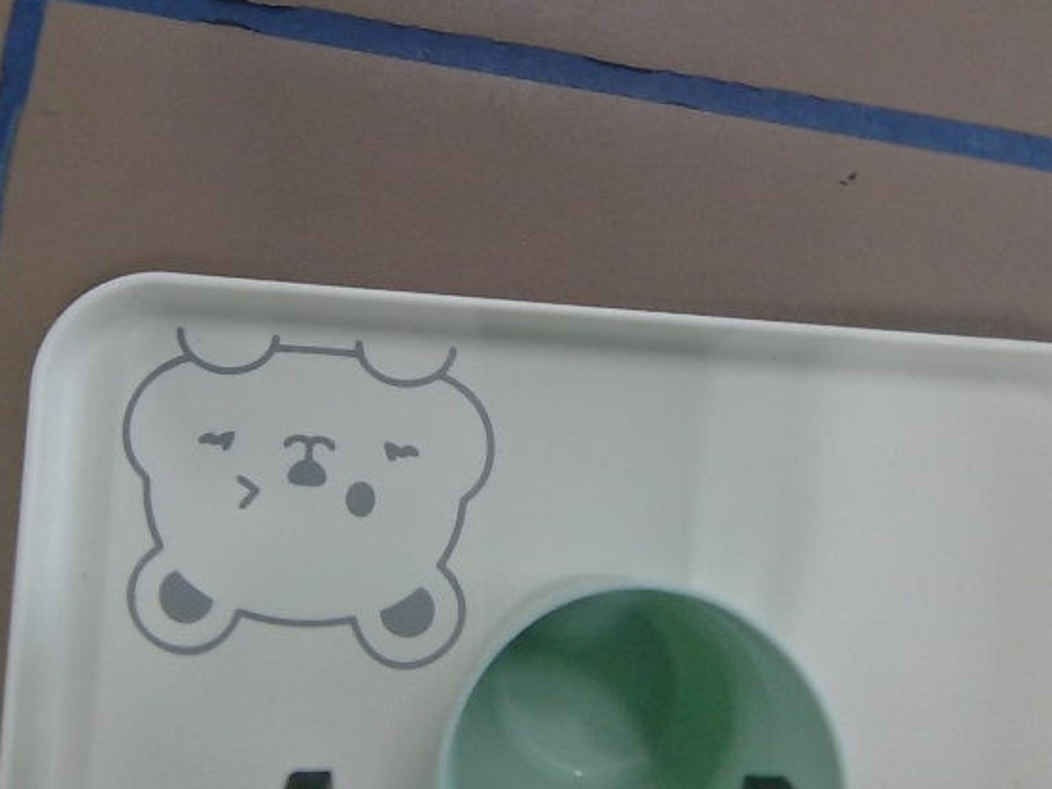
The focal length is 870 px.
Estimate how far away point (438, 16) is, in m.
0.251
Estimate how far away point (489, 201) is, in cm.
24.9
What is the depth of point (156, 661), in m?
0.239
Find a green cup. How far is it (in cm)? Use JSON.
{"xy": [621, 685], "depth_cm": 24.5}
